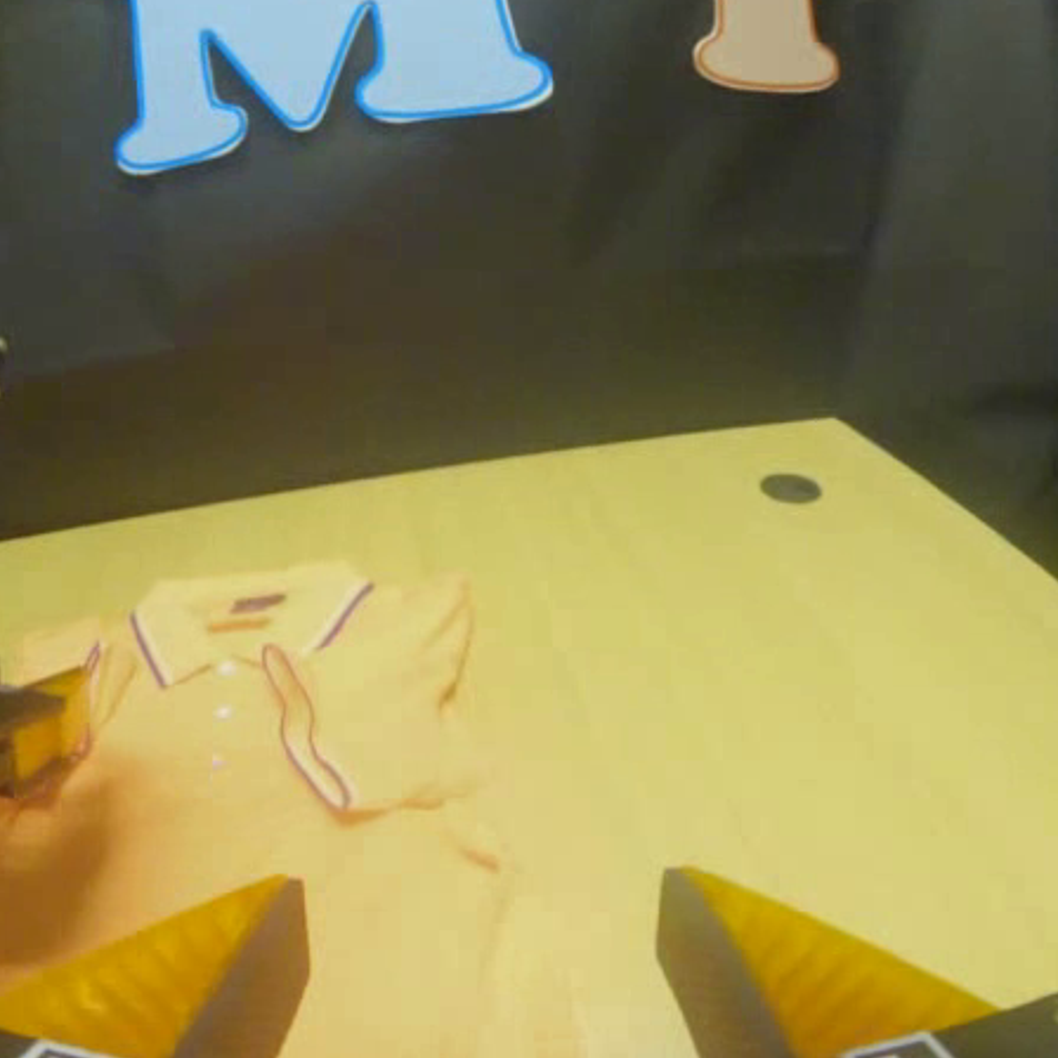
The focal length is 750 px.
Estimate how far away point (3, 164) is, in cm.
44.7
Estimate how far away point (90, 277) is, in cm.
52.9
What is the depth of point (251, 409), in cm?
63.7
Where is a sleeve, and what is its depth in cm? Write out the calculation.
Position in the image: (367, 690)
Edge pixels: (283, 709), (456, 688)
Size in pixels = sqrt((456 - 283)^2 + (709 - 688)^2) = 174 px
Actual size ≈ 10.3 cm
Depth = focal length * actual size / size in pixels = 750 * 10.3 / 174 = 44.4 cm
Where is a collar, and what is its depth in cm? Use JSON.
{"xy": [209, 619], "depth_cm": 51.8}
